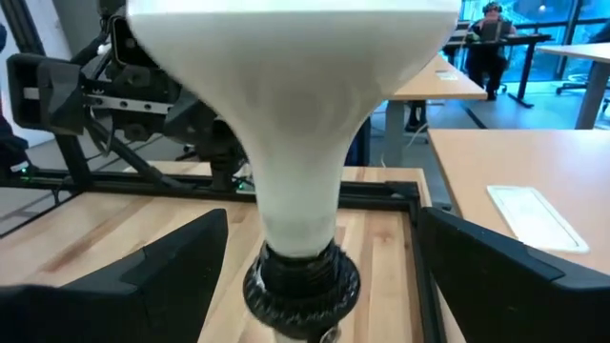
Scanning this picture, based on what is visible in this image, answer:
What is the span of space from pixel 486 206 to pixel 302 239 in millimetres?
569

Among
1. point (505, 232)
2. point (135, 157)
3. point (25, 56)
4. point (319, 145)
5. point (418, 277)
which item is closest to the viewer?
point (319, 145)

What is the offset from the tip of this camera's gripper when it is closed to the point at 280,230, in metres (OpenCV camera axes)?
(-0.019, 0.003, 0.002)

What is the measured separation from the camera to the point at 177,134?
0.792 ft

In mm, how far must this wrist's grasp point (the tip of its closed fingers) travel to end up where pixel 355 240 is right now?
411

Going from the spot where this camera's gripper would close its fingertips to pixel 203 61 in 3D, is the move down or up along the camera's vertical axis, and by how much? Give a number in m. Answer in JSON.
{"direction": "up", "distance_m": 0.046}

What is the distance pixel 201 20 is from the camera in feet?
0.230

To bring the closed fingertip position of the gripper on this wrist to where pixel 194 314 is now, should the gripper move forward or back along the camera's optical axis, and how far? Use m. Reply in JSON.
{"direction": "back", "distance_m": 0.028}

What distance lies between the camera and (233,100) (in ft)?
0.275

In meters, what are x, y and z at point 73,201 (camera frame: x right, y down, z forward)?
(-0.515, 0.068, 0.686)

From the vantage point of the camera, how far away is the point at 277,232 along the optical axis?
11.2 cm

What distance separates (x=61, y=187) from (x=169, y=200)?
297mm

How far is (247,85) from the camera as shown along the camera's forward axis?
0.258ft

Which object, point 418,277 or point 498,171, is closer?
point 418,277

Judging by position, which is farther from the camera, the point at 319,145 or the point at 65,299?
the point at 319,145

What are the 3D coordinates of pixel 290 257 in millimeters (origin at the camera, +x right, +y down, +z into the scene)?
(-5, 33, 118)

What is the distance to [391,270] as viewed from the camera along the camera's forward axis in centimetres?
43.7

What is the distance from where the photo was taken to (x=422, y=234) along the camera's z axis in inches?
4.18

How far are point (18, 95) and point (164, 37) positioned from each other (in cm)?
27.2

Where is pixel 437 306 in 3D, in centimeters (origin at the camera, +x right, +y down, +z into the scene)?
(15.9, 16.1, 36.6)

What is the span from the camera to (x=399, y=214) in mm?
566

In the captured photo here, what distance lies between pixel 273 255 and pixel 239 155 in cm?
49.3

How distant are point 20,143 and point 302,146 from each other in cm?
100.3

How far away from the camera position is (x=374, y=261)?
1.493 feet

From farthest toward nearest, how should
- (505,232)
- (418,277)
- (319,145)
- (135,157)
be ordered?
1. (135,157)
2. (505,232)
3. (418,277)
4. (319,145)

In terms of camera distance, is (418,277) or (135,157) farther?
(135,157)

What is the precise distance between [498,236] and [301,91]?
6.3 cm
